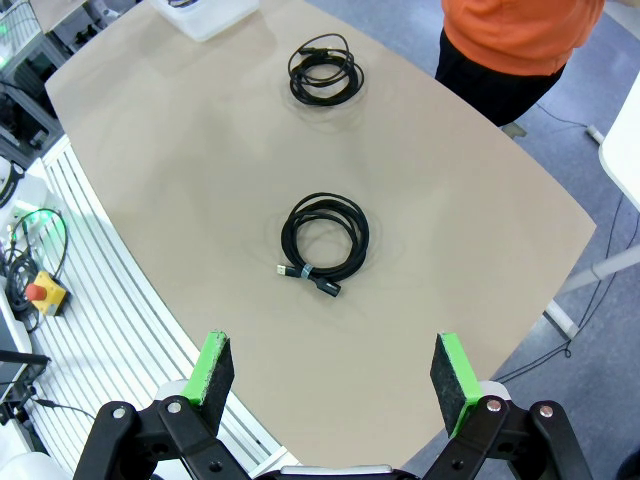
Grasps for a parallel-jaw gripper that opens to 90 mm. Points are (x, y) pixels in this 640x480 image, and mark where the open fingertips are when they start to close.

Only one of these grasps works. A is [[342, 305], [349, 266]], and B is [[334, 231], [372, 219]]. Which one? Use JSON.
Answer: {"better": "B", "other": "finger_hits_object"}

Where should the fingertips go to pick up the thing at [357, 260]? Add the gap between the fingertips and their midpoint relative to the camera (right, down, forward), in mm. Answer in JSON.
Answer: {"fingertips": [[342, 238], [374, 229]], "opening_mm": 48, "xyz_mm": [53, -20, 522]}

